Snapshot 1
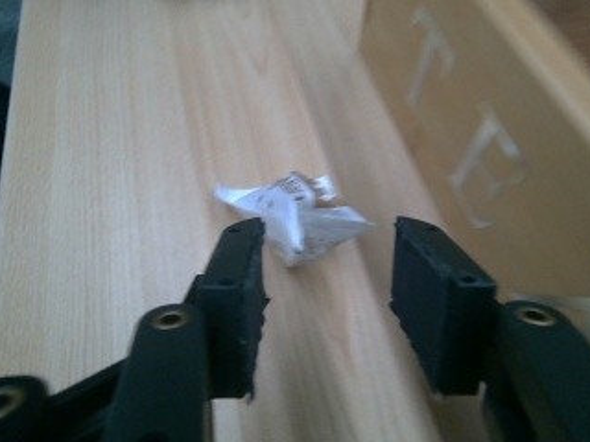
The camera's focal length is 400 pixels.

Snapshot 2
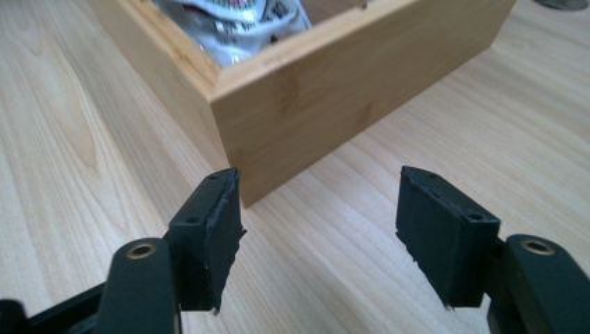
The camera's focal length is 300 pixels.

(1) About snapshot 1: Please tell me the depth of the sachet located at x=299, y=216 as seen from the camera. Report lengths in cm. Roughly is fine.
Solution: About 13 cm from the camera.
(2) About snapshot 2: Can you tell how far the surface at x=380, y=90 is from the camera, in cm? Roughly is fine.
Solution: Depth: 17 cm.
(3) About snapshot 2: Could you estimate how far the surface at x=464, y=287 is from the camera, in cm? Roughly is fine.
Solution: It's 7 cm away.
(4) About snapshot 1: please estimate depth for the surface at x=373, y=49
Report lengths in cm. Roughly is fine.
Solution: About 20 cm.
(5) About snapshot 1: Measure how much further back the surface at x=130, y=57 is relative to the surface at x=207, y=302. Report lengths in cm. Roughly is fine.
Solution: 14 cm.
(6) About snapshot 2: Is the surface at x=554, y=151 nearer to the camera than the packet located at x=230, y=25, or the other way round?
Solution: The packet located at x=230, y=25, I think.
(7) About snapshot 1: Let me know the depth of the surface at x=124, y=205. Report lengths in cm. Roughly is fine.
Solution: About 17 cm from the camera.
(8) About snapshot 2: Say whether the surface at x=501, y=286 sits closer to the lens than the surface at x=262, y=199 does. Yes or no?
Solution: Yes
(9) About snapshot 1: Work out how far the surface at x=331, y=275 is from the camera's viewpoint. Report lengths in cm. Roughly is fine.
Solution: I'd say 15 cm.
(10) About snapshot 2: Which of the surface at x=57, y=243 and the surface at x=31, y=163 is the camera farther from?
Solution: Farther: the surface at x=31, y=163
